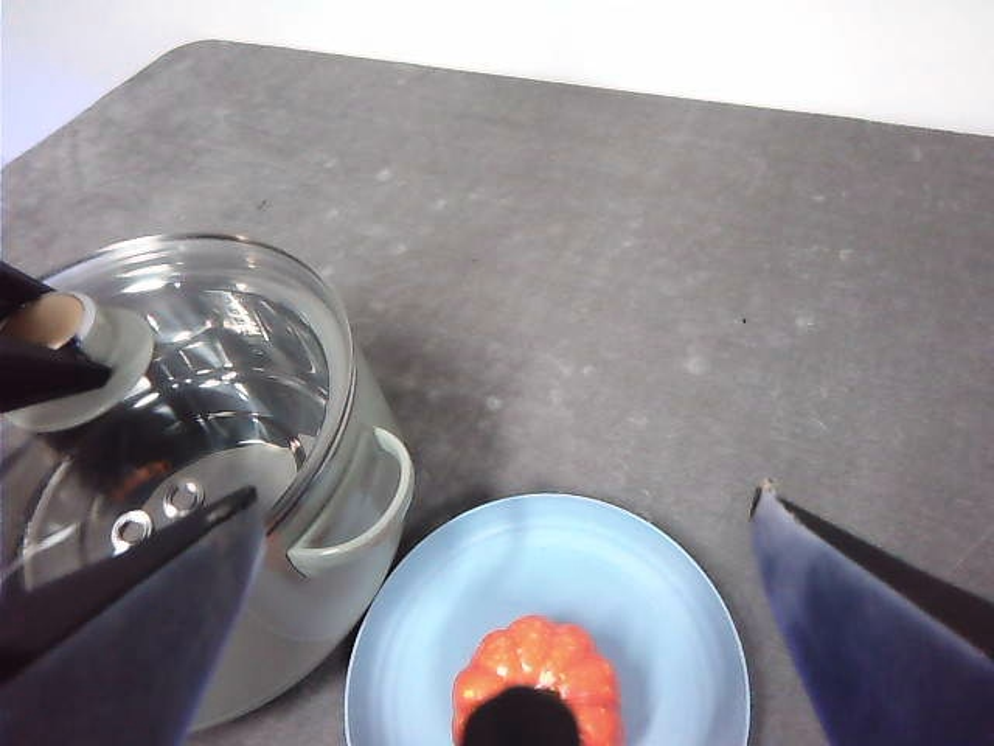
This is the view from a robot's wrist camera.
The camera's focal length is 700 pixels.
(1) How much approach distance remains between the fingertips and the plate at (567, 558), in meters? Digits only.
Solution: 0.227
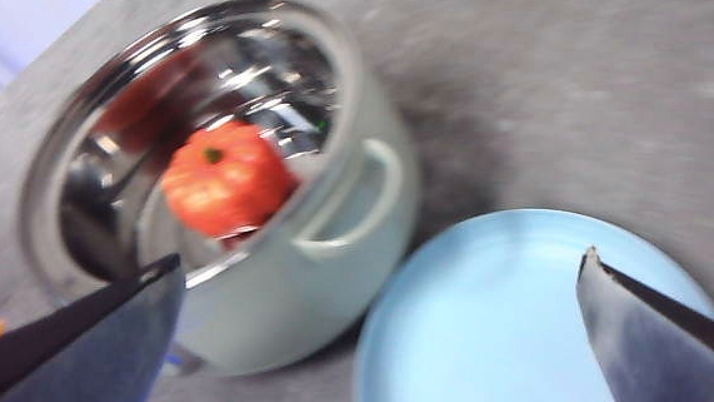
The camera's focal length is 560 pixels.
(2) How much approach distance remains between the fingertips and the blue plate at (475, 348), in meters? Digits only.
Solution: 0.164
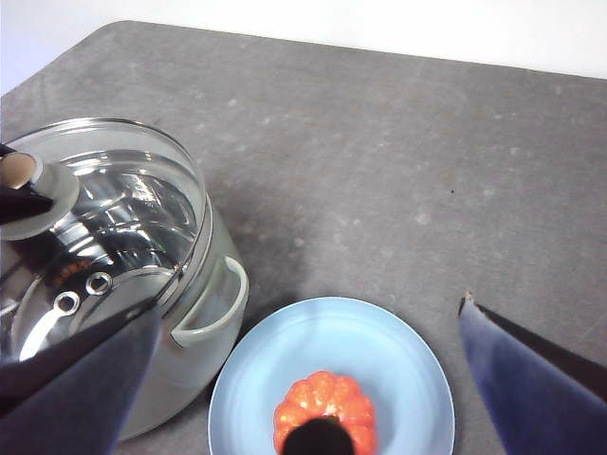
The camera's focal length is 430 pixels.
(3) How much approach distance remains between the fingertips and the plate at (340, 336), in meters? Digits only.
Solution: 0.229
